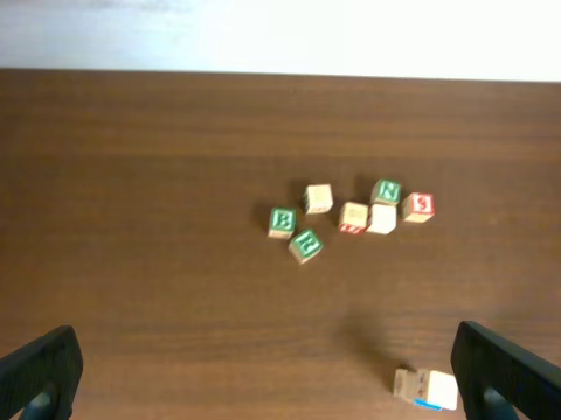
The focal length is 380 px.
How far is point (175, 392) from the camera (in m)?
0.436
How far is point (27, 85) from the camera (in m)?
0.564
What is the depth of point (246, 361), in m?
0.453
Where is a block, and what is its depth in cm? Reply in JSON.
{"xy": [283, 219], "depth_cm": 48.6}
